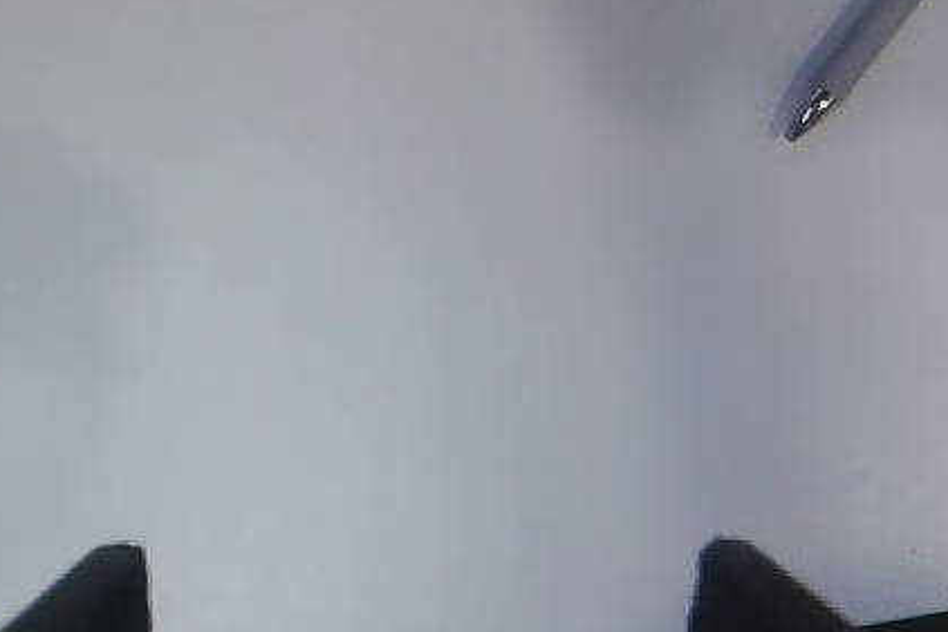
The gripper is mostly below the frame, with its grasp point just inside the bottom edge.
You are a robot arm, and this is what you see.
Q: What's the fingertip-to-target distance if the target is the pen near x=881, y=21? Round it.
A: 0.27 m.
